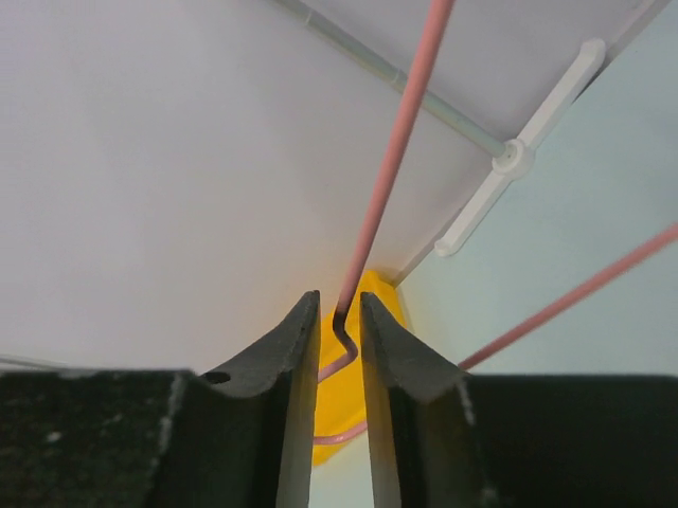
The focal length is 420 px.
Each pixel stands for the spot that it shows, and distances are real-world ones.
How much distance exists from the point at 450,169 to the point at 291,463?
0.657 meters

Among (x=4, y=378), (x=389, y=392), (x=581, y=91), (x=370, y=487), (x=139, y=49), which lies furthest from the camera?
(x=370, y=487)

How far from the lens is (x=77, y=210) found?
627 millimetres

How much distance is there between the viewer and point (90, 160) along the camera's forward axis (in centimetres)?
57.6

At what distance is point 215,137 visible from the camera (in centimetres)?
58.3

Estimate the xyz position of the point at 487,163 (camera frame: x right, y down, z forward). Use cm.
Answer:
(23.7, -15.4, 67.9)

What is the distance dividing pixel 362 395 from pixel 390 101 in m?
0.526

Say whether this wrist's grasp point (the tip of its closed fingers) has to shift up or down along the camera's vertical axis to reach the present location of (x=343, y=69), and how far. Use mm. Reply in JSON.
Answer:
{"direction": "up", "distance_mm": 266}

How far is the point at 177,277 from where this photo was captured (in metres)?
0.752

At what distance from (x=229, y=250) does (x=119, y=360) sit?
0.407 meters

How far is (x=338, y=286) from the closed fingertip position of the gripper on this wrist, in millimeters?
680

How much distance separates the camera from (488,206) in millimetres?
655

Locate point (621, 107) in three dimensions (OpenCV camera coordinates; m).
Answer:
(0.353, -0.190, 0.520)

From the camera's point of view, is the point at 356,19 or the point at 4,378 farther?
the point at 356,19

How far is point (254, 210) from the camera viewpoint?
2.223 ft

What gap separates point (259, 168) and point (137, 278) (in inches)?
12.56

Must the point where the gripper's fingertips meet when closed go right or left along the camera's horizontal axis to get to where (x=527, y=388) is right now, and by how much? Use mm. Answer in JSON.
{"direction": "right", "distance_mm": 16}

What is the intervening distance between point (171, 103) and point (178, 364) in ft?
2.001

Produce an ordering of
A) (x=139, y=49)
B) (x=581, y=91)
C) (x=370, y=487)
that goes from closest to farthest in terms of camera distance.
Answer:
(x=139, y=49) < (x=581, y=91) < (x=370, y=487)

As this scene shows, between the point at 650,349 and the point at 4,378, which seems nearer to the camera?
the point at 4,378

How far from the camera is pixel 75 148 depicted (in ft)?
1.839

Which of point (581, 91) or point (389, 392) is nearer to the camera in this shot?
point (389, 392)

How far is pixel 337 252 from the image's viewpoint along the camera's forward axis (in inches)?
30.15

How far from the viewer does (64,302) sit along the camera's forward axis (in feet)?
2.467

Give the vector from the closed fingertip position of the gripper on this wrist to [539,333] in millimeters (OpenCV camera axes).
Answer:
(248, 80, 369)

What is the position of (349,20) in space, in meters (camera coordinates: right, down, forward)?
(0.007, -0.290, 0.504)

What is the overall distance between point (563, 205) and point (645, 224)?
0.109m
